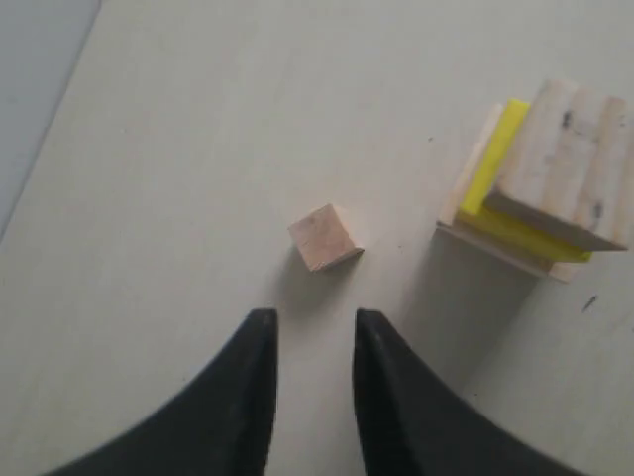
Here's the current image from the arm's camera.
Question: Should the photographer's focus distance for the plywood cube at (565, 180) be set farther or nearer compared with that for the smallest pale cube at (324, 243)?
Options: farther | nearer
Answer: nearer

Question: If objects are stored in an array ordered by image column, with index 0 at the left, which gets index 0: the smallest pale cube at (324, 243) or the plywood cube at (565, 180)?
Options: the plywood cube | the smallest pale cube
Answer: the smallest pale cube

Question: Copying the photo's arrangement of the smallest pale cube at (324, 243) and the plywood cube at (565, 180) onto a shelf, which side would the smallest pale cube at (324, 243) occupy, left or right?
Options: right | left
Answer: left

